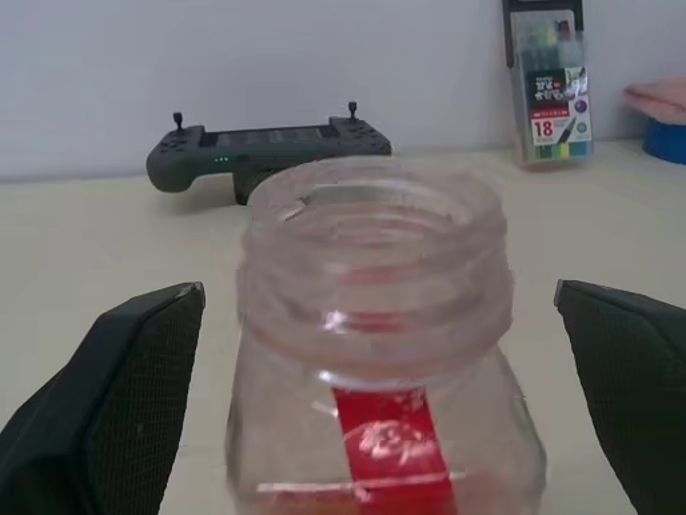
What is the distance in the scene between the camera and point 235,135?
1.561ft

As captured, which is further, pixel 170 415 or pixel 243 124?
pixel 243 124

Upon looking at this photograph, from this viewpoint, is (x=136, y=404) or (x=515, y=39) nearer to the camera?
(x=136, y=404)

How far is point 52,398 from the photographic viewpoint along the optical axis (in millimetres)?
63

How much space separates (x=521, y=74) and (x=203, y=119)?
31.9 cm

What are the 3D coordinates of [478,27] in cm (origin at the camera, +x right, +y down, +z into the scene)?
(14.0, -23.8, 53.8)

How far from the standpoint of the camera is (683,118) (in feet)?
1.680

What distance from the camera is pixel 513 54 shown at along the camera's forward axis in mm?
521

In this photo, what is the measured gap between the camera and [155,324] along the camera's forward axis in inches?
3.07

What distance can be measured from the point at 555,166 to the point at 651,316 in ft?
1.674

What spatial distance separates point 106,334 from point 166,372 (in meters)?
0.012

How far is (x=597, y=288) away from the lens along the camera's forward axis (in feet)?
0.305

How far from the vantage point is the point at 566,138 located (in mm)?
516

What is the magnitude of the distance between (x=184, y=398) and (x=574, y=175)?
0.512m

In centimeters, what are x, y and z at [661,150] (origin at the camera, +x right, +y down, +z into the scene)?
(33.5, -11.3, 55.2)

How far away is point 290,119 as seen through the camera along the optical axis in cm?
54.5
